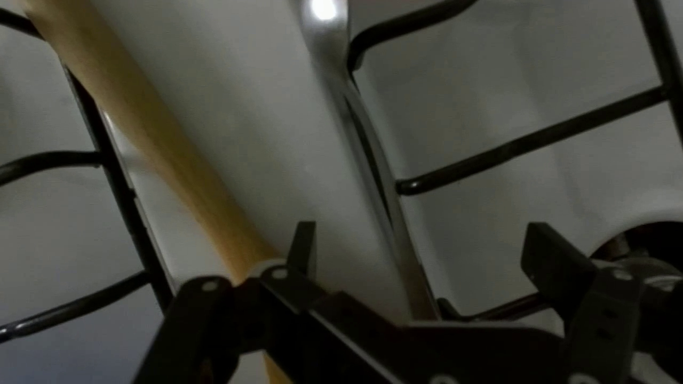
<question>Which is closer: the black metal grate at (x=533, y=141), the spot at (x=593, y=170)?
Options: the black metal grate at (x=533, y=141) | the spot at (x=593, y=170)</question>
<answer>the black metal grate at (x=533, y=141)</answer>
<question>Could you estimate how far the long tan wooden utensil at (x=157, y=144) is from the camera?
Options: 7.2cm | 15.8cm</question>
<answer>15.8cm</answer>
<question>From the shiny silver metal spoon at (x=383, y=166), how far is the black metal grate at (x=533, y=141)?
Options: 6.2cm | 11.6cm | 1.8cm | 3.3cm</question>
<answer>6.2cm</answer>
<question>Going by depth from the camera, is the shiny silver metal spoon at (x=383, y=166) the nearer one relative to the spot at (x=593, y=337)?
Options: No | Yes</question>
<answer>No</answer>
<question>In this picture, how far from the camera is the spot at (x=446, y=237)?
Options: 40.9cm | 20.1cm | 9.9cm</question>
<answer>20.1cm</answer>
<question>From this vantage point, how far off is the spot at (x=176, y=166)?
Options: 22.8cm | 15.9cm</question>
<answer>15.9cm</answer>
